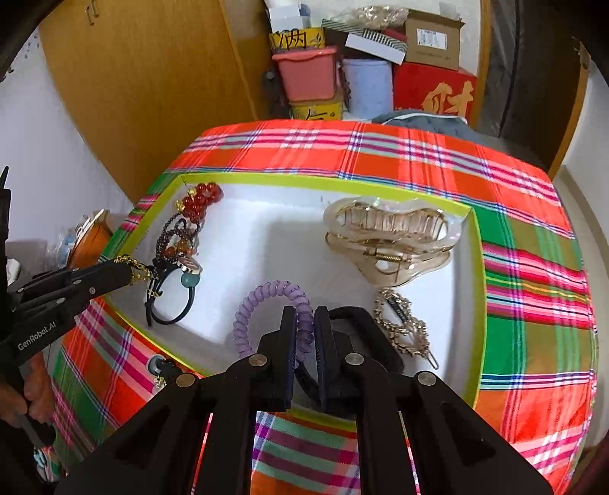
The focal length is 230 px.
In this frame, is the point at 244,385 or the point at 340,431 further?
the point at 340,431

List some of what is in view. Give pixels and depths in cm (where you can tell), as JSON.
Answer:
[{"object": "red carton", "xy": [434, 95], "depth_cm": 69.8}, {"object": "teal bead", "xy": [188, 280], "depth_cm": 16.4}, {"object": "gold barrette", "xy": [404, 328], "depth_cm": 12.9}, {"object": "cloth", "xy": [533, 267]}, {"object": "purple spiral hair tie", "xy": [267, 293]}]

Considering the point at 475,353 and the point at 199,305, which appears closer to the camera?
the point at 475,353

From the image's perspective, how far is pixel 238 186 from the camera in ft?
0.676

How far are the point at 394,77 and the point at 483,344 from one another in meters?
0.971

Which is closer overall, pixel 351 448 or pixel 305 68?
pixel 351 448

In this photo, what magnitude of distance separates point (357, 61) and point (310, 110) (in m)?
0.266

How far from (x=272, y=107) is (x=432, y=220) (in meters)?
0.766

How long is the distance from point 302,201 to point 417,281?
0.112 m

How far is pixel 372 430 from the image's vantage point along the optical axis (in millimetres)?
47

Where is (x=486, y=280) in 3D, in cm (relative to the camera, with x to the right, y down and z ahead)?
(14.1, 1.9, 13.9)

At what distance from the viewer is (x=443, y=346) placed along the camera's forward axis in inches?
4.77

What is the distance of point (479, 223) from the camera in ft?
0.539

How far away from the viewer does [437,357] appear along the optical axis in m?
0.118

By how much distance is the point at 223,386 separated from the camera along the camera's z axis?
64mm

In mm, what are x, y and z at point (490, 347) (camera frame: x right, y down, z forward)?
(127, 63, 112)

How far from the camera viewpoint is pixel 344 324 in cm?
13.7

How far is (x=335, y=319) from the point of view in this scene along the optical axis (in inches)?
5.36
